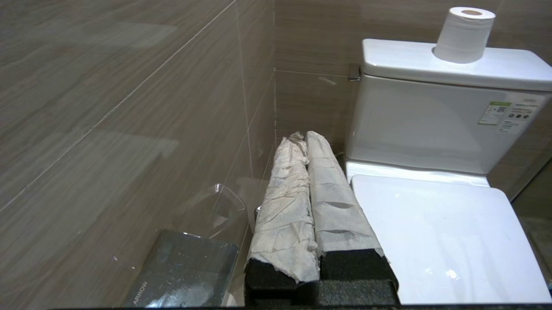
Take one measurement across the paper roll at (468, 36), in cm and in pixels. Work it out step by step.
Physical size ≈ 9.6 cm
Edge pixels: (442, 28), (486, 42)
Size in the image = √((486 − 442)² + (42 − 28)²) = 46 px
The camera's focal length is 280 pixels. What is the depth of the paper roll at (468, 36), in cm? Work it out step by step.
Depth = focal length × physical size / size in the image = 280 × 9.6 / 46 = 58.4 cm
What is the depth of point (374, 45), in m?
0.723
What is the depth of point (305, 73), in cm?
95.8
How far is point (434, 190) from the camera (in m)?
0.735
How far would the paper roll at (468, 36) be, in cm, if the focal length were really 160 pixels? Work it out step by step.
Depth = focal length × physical size / size in the image = 160 × 9.6 / 46 = 33.4 cm
